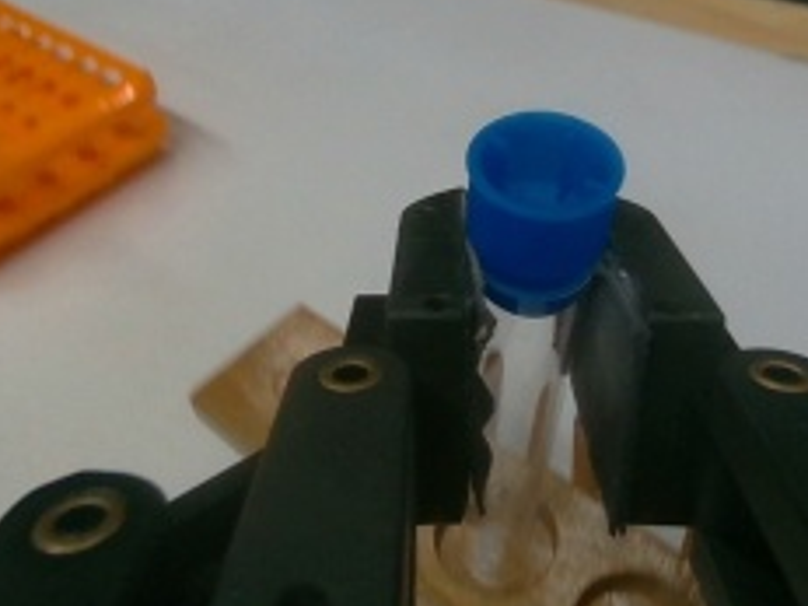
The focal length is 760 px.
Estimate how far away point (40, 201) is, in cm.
34.0
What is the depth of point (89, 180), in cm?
35.4
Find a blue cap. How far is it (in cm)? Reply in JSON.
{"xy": [543, 267], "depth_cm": 8.1}
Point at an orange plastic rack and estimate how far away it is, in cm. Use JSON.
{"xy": [33, 120], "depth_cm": 34.2}
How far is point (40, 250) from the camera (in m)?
0.346
